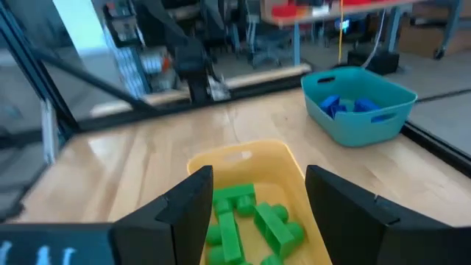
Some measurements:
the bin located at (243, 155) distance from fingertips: 23.8 cm.
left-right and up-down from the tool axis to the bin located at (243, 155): 0.1 cm left / 9.6 cm down.
